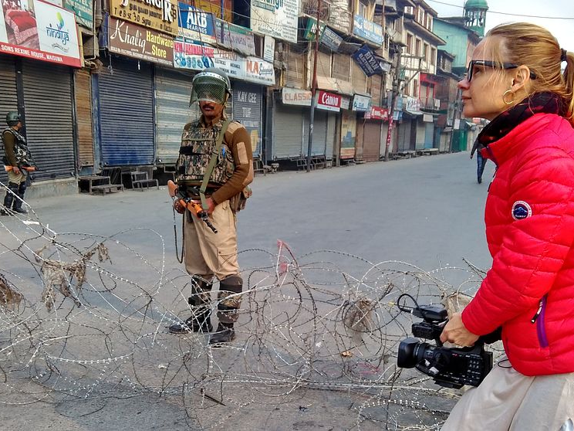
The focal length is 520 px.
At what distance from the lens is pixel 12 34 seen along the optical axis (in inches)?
407

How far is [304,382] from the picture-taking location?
3.22m

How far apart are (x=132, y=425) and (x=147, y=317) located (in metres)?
1.67

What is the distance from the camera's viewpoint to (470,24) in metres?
71.5

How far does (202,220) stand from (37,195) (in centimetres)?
906

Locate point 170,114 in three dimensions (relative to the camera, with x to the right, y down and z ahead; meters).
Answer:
(-3.63, -3.15, 16.27)

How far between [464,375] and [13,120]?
9.76 m

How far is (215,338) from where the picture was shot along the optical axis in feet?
12.8

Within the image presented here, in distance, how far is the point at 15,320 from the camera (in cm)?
335

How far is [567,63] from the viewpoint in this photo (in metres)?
1.62

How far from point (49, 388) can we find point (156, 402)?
69 cm

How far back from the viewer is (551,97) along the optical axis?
5.00 feet

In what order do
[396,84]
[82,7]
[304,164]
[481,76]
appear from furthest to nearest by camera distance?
[396,84]
[304,164]
[82,7]
[481,76]

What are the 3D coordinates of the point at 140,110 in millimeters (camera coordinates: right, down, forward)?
(-4216, -3036, 15011)

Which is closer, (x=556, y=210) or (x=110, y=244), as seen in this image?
(x=556, y=210)

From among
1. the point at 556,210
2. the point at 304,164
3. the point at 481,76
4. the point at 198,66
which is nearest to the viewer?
the point at 556,210

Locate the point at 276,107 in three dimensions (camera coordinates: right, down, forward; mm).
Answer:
(-447, -4595, 22205)

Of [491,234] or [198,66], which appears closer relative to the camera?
[491,234]

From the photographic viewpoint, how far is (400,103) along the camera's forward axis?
37652 mm

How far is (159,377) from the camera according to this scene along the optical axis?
3.46 meters

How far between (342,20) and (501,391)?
90.4 ft

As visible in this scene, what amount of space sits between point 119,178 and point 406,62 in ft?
110
